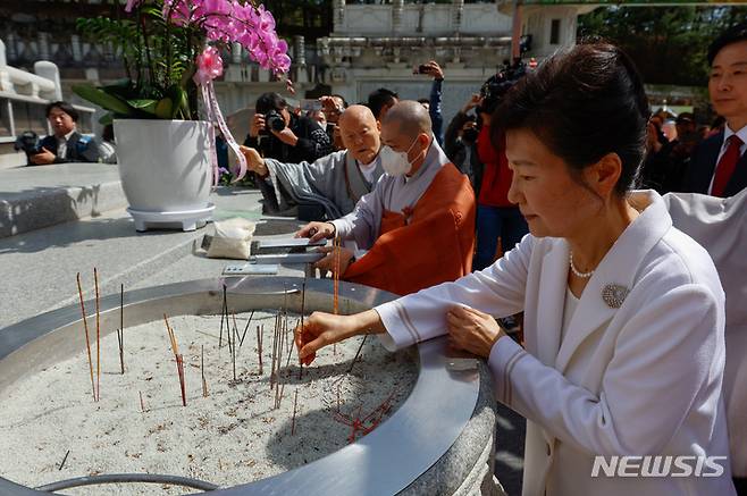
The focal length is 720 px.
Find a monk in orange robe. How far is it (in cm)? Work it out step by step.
Pixel: (405, 215)
Endpoints: (383, 287), (426, 112)
Size in the image = √((426 - 383)² + (287 - 112)²) = 180 px
Physical size ≈ 63.2 cm
Distance = focal length × physical size / size in the image = 720 × 63.2 / 180 = 252.8 cm
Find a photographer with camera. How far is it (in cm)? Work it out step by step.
Pixel: (495, 177)
Endpoints: (490, 263), (506, 64)
Size in the image = √((506 - 490)² + (263 - 64)²) = 200 px
Physical size ≈ 102.9 cm
Distance = focal length × physical size / size in the image = 720 × 102.9 / 200 = 370.4 cm
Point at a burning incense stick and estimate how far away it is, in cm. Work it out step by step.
Pixel: (98, 337)
Endpoints: (94, 267), (99, 398)
Size in the image = √((99 - 94)² + (398 - 267)²) = 131 px
Physical size ≈ 30.0 cm
Distance = focal length × physical size / size in the image = 720 × 30.0 / 131 = 164.9 cm
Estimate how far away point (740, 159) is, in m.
2.329
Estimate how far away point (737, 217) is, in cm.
177.2
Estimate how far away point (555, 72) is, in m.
1.351
